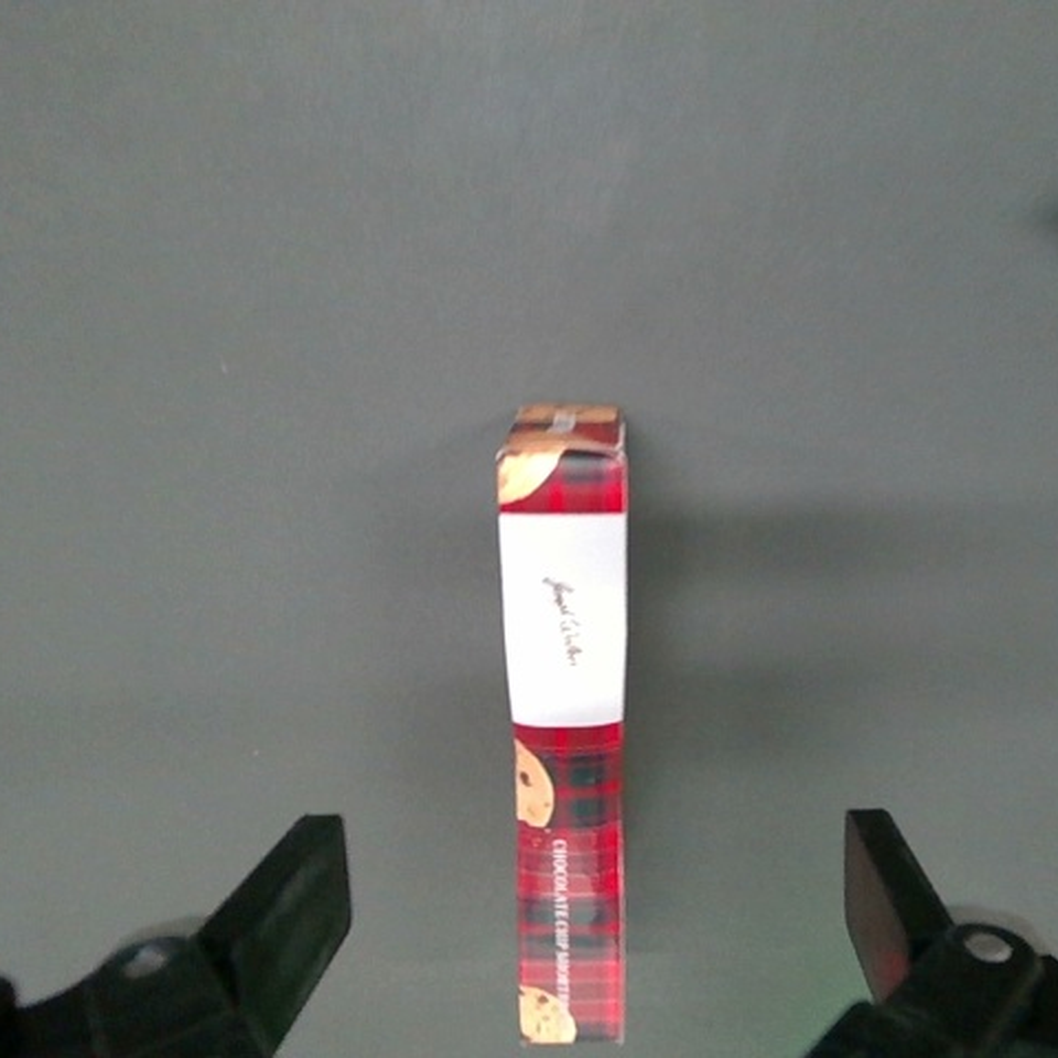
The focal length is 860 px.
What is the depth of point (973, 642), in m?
0.375
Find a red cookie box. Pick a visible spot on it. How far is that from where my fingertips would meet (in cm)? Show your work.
Where the fingertips would meet: at (588, 814), depth ≈ 16.3 cm
Red cookie box: at (565, 717), depth ≈ 29.2 cm
Ahead = object depth - fingertip depth = 29.2 - 16.3 = 12.9 cm
Right of the fingertips ≈ -1.8 cm
Down from the fingertips ≈ 0.8 cm
Straight-line distance = sqrt(ahead^2 + right^2 + down^2) = sqrt(12.9^2 + (-1.8)^2 + 0.8^2) = 13.0 cm
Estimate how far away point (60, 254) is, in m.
0.317
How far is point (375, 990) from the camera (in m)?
0.425
